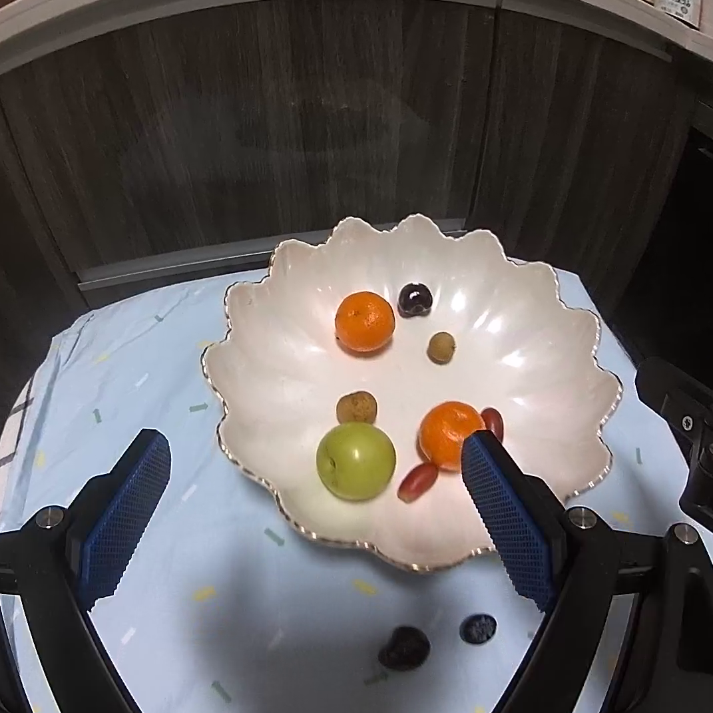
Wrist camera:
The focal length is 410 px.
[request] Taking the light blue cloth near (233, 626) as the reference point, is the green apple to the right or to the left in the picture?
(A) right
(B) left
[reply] A
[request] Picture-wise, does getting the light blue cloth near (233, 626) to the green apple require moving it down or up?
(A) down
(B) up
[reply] B
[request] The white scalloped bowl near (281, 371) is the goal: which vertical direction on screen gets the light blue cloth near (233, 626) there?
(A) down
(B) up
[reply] B
